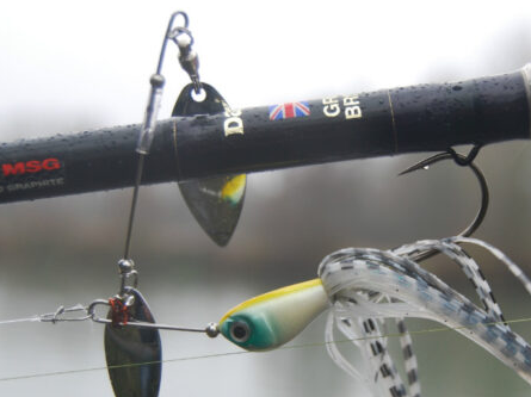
the lure head at column 273, row 316 width, estimated (millimeters) = 10
approx. length of the lure head at column 273, row 316 (millimeters) = 20
the silver spinner blade at column 211, row 190 size along longest axis (millimeters) = 34
the silver spinner blade at column 211, row 190 grasp width (millimeters) = 14
width of the fishing hook at column 480, row 183 in scene (millimeters) = 17
